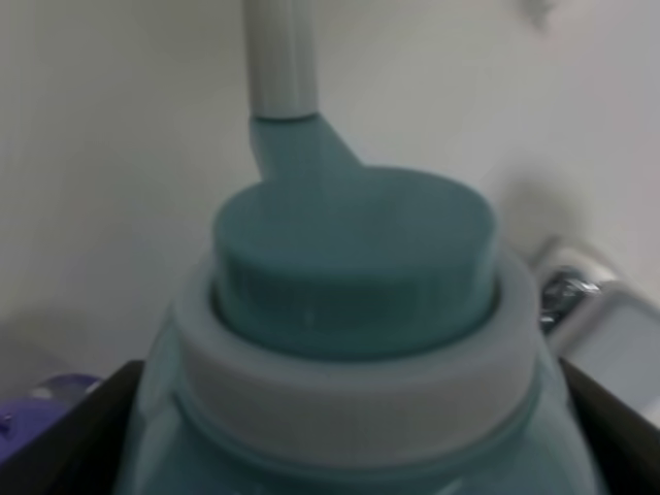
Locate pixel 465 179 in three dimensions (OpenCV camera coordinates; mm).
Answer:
(62, -32, 292)

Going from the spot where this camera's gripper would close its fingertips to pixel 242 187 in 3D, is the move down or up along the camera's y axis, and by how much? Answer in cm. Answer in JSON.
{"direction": "up", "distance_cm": 5.8}

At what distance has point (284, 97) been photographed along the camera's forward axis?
0.285 metres

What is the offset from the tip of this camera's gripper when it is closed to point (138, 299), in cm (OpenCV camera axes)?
(-9.2, -0.6, 17.3)

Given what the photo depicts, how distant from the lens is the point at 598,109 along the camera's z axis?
0.951 feet

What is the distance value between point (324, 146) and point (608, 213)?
13.5 cm

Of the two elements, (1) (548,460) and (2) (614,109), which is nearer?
(1) (548,460)

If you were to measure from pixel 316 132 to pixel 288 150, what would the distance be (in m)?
0.015

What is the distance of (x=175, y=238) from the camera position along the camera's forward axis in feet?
0.954

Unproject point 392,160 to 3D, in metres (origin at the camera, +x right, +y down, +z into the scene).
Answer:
(0.028, -0.041, 0.291)

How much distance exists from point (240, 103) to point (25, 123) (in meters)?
0.097

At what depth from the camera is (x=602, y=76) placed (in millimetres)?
289

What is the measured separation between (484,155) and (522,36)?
0.055 m

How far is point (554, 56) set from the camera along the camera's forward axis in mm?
288

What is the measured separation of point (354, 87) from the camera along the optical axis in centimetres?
28.8

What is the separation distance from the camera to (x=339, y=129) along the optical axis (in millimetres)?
290

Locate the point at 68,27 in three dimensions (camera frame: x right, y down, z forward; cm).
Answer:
(-11.8, -9.9, 28.4)

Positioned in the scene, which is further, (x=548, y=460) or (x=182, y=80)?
(x=182, y=80)

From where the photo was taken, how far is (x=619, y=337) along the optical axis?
29.7 cm

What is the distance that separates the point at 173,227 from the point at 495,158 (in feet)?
0.498

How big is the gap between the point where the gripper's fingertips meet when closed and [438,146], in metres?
0.192

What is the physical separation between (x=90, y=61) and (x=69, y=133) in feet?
0.111

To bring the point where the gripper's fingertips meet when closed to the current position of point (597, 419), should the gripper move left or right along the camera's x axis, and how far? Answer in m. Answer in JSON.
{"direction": "right", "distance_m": 0.037}

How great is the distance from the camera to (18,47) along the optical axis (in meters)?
0.285
